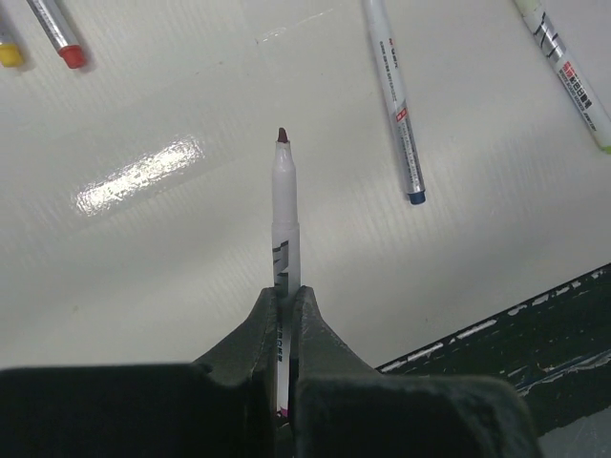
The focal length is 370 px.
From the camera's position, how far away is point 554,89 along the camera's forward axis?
21.3 centimetres

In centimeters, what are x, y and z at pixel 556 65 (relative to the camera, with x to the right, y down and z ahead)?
(13.7, -9.3, 20.5)

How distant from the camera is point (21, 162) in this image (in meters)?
0.20

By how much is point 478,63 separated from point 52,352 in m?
0.30

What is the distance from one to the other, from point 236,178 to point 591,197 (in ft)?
0.73

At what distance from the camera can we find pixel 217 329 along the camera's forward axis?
0.23m

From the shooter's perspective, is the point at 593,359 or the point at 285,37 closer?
the point at 285,37

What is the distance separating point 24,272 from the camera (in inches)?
8.30

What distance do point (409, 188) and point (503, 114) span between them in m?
0.07

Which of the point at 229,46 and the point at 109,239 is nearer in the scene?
the point at 229,46

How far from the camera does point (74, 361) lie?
0.750 feet

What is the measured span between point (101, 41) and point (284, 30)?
0.301ft

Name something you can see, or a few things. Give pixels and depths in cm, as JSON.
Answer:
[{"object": "pale pen", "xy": [284, 215], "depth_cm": 12.2}, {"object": "green-tipped pen", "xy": [569, 78], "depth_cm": 20.6}, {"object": "blue-tipped pen", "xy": [396, 100], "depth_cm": 19.9}]

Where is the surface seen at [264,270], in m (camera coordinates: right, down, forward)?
(-0.027, 0.023, 0.225)

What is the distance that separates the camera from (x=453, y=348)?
9.99 inches

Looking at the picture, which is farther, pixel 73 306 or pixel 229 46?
pixel 73 306

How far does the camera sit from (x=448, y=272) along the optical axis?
0.24 m

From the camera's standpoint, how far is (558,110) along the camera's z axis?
21.7 cm
